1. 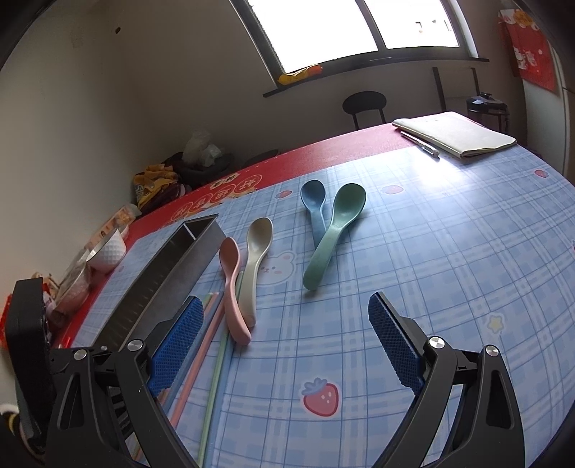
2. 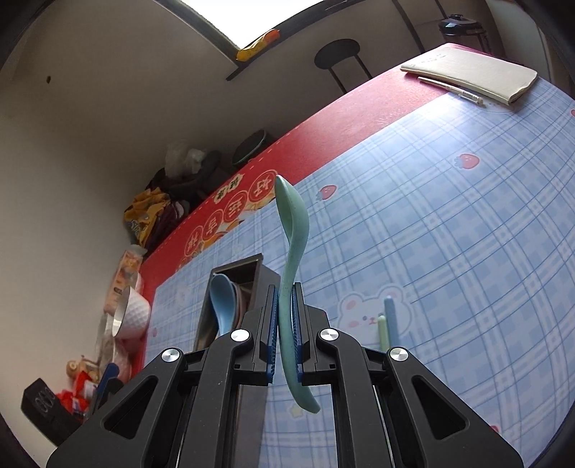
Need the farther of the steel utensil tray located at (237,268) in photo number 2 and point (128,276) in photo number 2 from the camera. point (128,276) in photo number 2
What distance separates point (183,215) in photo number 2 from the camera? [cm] 87.0
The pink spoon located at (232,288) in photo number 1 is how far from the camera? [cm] 21.1
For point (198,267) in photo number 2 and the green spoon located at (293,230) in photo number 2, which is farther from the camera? point (198,267) in photo number 2
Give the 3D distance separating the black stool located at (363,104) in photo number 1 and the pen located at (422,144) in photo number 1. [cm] 86.1
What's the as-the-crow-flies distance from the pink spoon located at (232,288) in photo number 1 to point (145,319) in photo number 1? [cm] 11.2
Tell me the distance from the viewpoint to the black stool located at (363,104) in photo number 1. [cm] 96.1
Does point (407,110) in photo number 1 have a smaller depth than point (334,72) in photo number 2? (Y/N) N.
